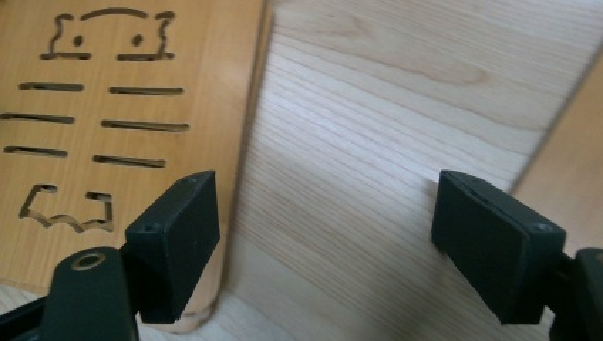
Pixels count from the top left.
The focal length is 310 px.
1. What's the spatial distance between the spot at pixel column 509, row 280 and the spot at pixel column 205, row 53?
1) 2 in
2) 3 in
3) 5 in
3
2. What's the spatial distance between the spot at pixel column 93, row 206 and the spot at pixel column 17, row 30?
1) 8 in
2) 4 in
2
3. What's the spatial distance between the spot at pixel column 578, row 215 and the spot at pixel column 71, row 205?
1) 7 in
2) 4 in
1
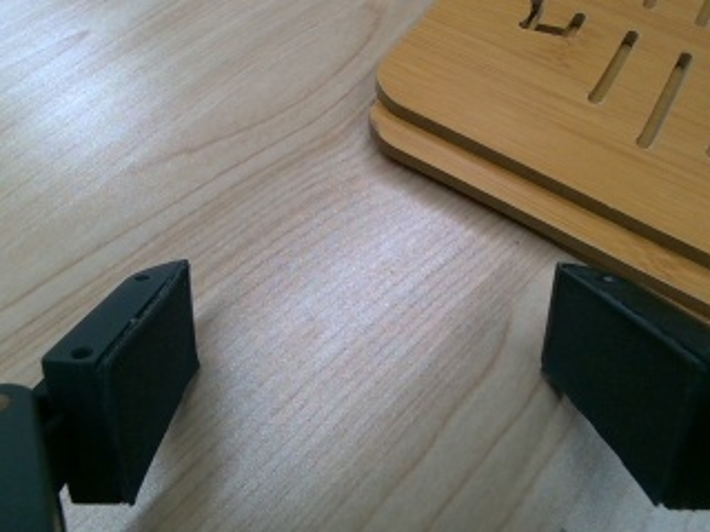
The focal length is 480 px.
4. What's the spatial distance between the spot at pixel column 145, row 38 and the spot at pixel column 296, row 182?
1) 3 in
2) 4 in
1
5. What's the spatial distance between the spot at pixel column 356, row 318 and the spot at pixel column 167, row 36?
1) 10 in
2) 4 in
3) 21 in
2
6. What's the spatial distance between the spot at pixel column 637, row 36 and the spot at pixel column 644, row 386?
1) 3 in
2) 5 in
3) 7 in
2
